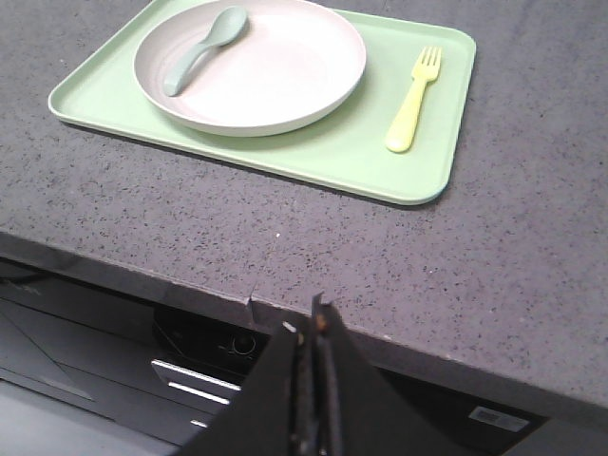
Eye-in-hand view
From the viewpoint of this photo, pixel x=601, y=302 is 12.4 inches away.
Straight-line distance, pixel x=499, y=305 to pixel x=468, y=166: 5.2 inches.
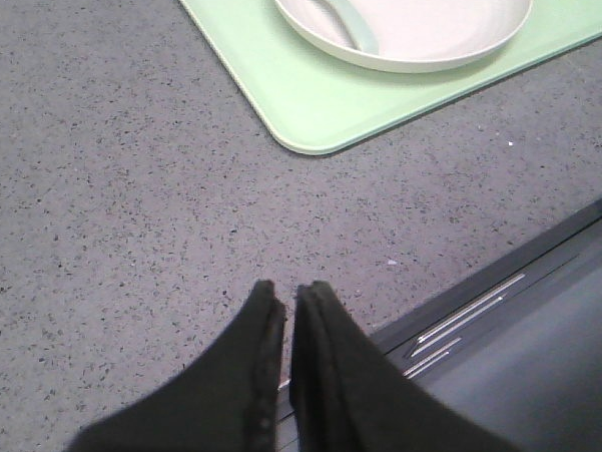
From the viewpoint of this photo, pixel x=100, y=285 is 11.5 inches away.
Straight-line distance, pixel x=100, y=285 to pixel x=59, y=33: 9.3 inches.
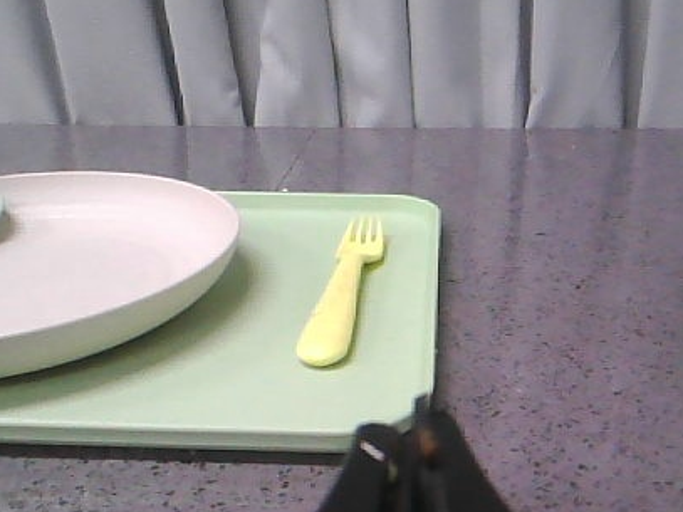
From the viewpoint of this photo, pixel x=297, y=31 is 29.0 inches away.
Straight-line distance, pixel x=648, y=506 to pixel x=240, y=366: 6.6 inches.
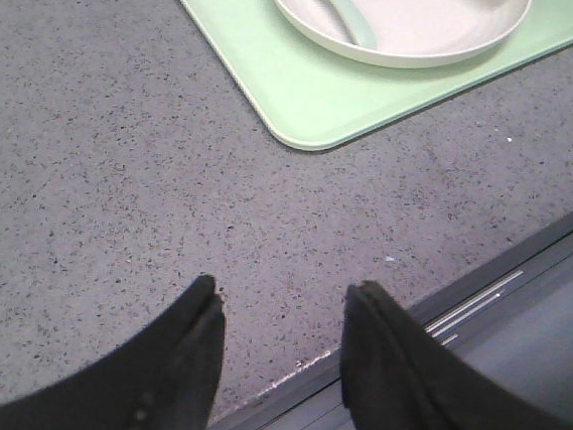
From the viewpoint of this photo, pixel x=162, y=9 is 16.5 inches away.
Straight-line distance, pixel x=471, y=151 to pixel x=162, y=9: 11.0 inches.
